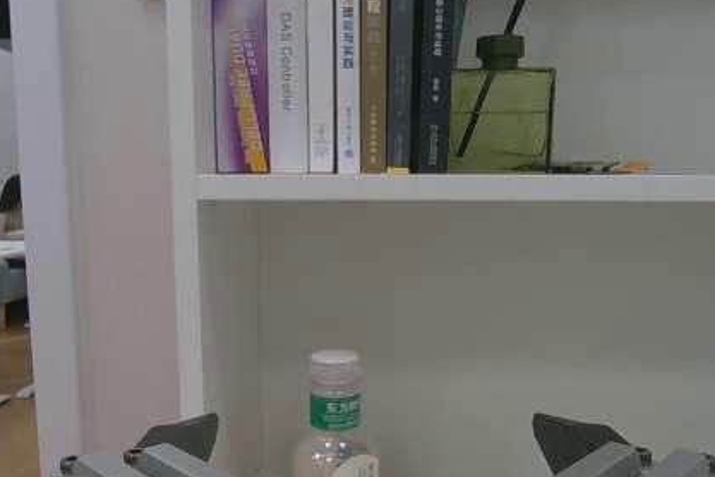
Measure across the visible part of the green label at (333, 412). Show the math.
Real size: about 3.8 cm
Edges: (311, 412), (359, 412)
Size in the image = 359 - 311 = 48 px
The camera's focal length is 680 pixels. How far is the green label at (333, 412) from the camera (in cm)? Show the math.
Depth = focal length * real size / size in the image = 680 * 3.8 / 48 = 53.8 cm
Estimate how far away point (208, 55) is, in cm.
51.9
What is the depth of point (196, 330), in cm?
50.1
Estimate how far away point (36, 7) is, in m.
0.72
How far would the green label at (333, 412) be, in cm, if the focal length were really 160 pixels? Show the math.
Depth = focal length * real size / size in the image = 160 * 3.8 / 48 = 12.7 cm
